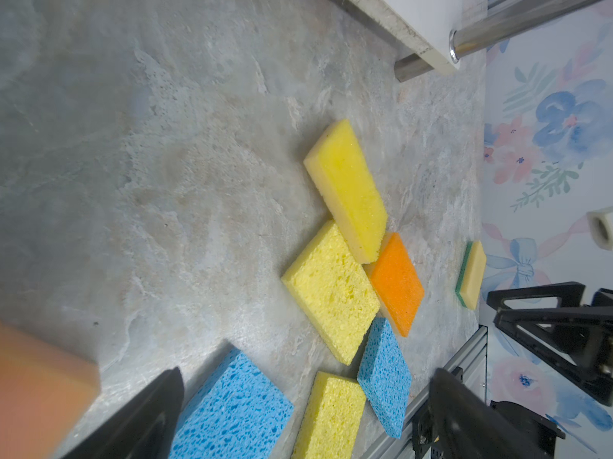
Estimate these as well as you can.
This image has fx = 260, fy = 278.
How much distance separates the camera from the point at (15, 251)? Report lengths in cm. The camera is 11.8 cm from the point at (15, 251).
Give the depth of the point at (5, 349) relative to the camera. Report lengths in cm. It's 9.8 cm away.
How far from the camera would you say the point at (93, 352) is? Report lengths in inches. Estimated at 5.4 in.
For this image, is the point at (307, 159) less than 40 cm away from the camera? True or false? True
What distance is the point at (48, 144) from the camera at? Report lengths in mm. Its depth is about 125 mm.
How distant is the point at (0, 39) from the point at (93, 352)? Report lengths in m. 0.144 m
